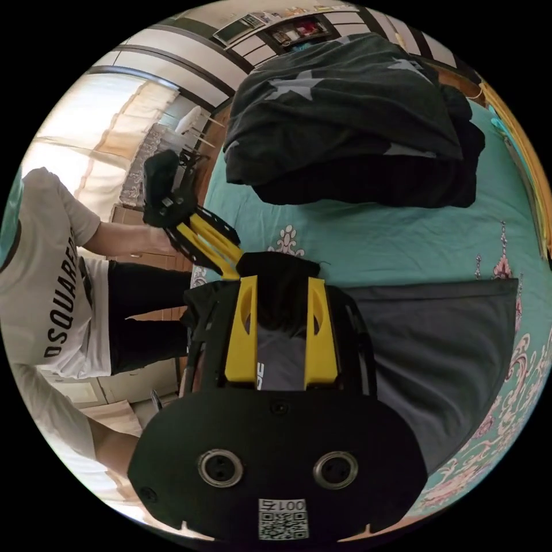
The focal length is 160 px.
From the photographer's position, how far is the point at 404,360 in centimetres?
17.1

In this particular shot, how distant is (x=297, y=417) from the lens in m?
0.041

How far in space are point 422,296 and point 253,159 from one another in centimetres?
27.2

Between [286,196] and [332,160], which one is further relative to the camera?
[286,196]

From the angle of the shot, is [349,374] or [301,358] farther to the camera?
[301,358]

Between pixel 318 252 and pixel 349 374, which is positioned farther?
pixel 318 252

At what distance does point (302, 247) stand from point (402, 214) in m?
0.173

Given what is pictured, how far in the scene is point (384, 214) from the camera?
19.8cm

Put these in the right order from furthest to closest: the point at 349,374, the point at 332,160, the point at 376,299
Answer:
the point at 376,299 → the point at 332,160 → the point at 349,374

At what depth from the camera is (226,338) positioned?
7.5 centimetres

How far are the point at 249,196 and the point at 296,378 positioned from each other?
391mm

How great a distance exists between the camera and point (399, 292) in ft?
0.606

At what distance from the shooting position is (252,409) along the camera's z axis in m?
0.043

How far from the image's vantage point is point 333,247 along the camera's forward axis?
24.7cm

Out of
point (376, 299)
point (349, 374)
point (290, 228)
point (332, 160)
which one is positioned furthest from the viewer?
point (290, 228)

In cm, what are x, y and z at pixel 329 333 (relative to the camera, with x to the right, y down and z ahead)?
(2.6, 2.6, 7.7)

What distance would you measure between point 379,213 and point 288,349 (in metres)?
0.265

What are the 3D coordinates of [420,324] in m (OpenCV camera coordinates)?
(0.192, 0.056, 0.163)

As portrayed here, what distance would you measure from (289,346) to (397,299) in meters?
0.186

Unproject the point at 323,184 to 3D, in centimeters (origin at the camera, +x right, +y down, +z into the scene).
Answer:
(6.2, -13.2, 19.0)

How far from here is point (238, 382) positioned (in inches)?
2.33

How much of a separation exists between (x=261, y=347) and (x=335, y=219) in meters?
0.264

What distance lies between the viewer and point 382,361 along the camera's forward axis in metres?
0.190
